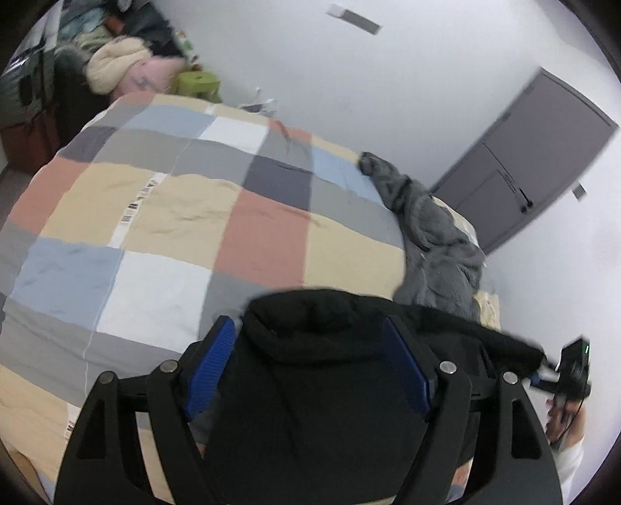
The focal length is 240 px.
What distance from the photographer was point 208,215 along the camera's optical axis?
1.491 feet

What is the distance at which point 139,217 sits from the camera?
14.93 inches

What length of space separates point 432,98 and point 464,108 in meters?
0.303

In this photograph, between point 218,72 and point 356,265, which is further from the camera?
point 218,72

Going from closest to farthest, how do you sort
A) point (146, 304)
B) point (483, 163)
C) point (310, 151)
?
point (146, 304)
point (310, 151)
point (483, 163)

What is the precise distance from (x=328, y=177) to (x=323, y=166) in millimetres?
47

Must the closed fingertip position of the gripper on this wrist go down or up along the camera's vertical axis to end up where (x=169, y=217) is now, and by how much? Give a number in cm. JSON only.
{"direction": "up", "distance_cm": 11.2}

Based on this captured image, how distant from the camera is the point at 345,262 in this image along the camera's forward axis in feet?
1.818

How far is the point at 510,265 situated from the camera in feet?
3.763

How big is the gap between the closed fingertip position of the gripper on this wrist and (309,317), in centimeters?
21.3

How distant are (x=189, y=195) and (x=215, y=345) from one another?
0.455 m

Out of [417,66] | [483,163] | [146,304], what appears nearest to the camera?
[146,304]

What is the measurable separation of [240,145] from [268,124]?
182mm

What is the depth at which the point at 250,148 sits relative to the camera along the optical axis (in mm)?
617

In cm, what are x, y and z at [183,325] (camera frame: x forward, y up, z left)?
(33.5, -10.9, 20.0)

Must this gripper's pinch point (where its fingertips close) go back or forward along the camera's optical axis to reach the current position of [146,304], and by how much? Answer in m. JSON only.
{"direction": "forward", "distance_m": 0.190}

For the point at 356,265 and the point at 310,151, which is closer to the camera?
the point at 356,265

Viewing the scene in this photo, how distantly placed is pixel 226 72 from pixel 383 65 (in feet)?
3.471

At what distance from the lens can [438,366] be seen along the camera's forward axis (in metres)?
0.070

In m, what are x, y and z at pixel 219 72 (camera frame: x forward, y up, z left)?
(1.182, 1.260, 0.606)

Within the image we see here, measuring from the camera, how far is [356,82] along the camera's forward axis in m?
1.291

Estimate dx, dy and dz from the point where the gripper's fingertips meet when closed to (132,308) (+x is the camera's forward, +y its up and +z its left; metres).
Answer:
(0.175, -0.048, 0.284)

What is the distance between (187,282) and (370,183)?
66.6 centimetres

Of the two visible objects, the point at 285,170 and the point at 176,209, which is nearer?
the point at 176,209

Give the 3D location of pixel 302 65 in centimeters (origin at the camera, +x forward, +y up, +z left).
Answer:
(119.4, 125.6, 3.3)

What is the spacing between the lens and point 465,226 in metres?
1.001

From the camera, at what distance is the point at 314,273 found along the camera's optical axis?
0.504 meters
